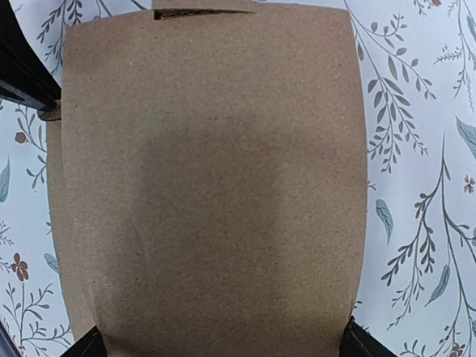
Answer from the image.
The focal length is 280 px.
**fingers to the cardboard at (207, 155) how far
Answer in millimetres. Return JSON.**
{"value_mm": 66}

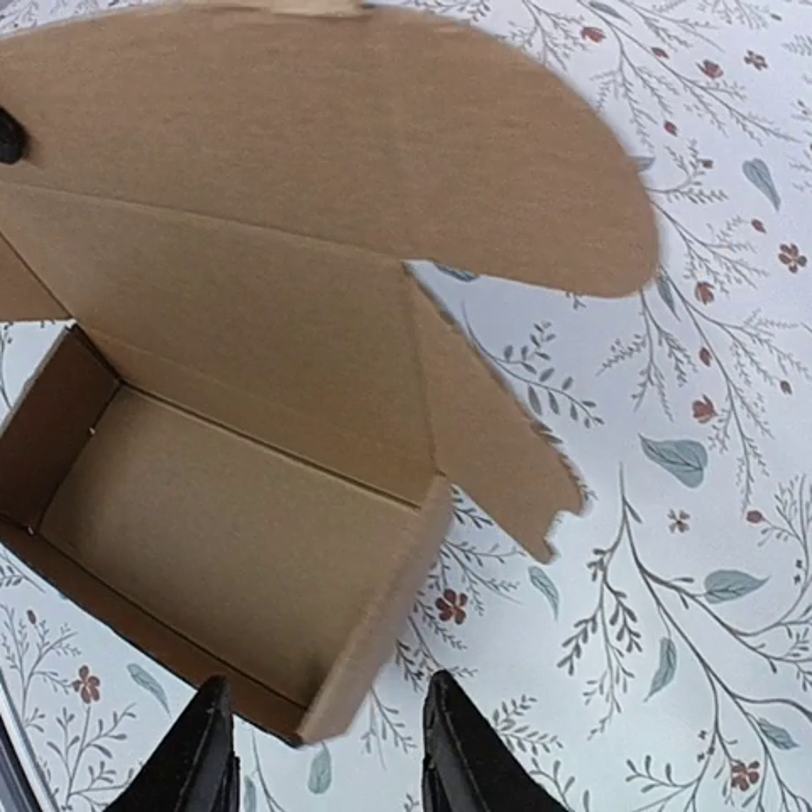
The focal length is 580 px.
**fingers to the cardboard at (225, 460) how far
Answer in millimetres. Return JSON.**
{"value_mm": 165}

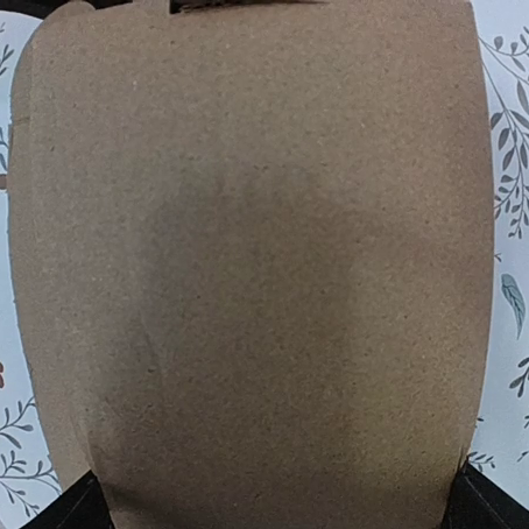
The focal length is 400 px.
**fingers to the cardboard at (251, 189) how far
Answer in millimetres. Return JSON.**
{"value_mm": 73}

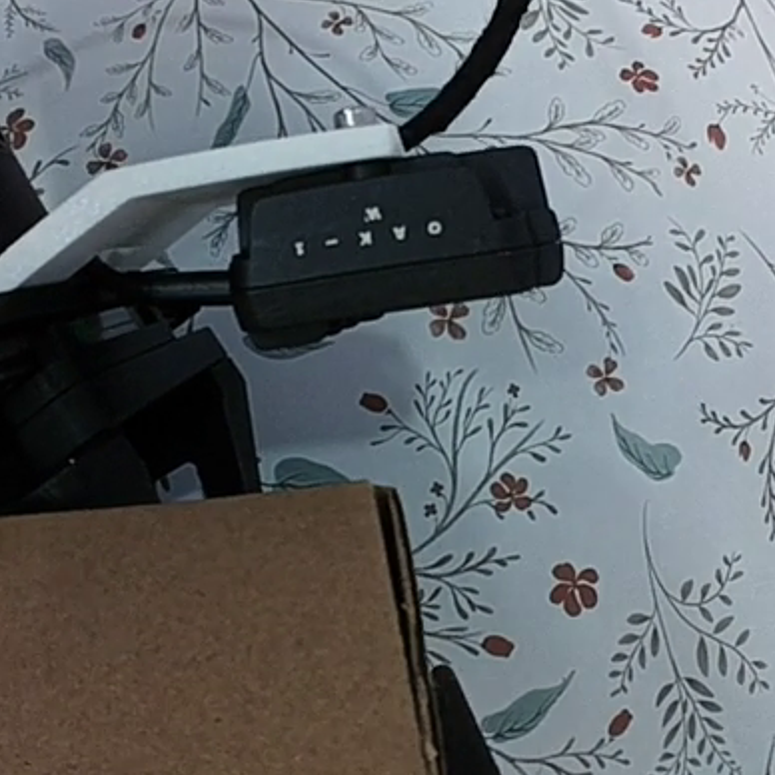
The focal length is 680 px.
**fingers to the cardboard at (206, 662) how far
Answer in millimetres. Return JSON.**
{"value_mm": 49}

